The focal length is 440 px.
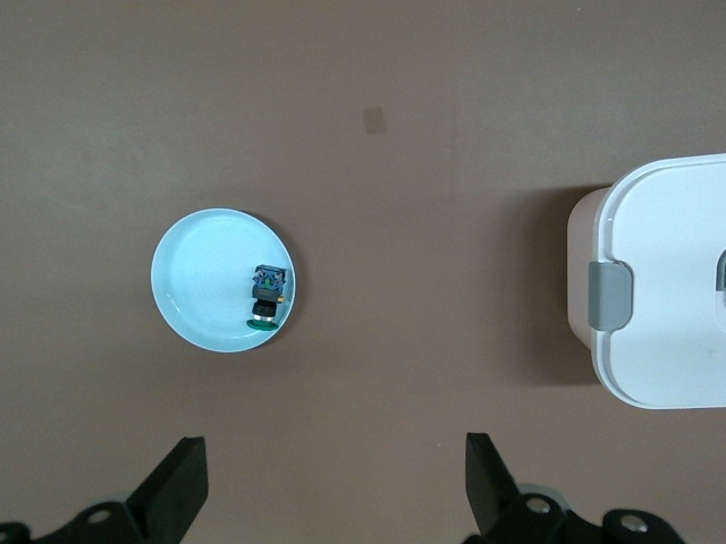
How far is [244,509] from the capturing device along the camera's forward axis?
2.061 ft

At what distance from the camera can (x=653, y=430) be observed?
581mm

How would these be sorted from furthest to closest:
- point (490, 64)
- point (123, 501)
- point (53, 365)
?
point (53, 365) > point (490, 64) > point (123, 501)

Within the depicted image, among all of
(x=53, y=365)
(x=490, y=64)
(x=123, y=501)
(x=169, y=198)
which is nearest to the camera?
(x=123, y=501)

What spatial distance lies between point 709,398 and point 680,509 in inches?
11.62

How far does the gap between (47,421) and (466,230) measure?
2.095ft

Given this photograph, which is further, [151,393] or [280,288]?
[151,393]

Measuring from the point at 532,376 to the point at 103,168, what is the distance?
24.25 inches

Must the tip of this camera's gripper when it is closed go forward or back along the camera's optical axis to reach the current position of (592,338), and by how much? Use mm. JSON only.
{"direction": "forward", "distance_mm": 253}

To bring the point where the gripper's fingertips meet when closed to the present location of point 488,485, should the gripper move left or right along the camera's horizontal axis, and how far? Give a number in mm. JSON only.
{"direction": "right", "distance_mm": 44}

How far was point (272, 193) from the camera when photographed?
0.552 metres

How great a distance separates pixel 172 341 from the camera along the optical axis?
23.26 inches

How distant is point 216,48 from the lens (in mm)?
526

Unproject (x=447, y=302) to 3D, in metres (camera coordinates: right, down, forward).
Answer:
(0.104, 0.032, 0.565)

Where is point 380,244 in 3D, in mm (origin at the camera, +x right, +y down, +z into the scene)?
(18, -41, 557)

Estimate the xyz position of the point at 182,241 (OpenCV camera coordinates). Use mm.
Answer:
(-238, -45, 565)

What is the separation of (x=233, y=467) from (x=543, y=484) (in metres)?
0.433

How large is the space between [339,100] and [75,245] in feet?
1.290

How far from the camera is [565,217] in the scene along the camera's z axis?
0.541m

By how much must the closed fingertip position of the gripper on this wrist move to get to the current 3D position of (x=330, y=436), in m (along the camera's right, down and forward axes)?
(-0.039, 0.158, 0.439)

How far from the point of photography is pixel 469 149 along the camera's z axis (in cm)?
53.3

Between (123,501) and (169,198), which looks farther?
(169,198)

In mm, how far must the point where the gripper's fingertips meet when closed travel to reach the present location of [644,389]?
372

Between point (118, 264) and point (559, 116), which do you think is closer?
point (559, 116)

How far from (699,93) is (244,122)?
54.2cm

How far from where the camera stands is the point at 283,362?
589 millimetres

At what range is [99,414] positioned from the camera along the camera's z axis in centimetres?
61.3
